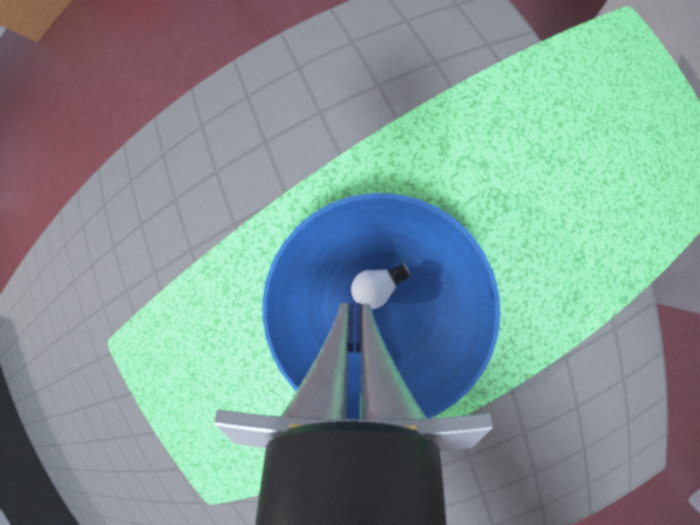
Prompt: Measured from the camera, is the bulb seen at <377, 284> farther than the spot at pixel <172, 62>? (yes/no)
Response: no

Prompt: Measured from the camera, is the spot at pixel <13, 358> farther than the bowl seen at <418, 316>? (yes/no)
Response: yes

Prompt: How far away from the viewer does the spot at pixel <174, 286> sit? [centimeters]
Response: 25.2 centimeters

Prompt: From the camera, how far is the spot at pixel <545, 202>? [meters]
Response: 0.197 meters

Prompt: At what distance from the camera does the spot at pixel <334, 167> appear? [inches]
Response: 8.8 inches

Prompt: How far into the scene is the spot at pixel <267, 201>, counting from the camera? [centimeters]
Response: 23.6 centimeters

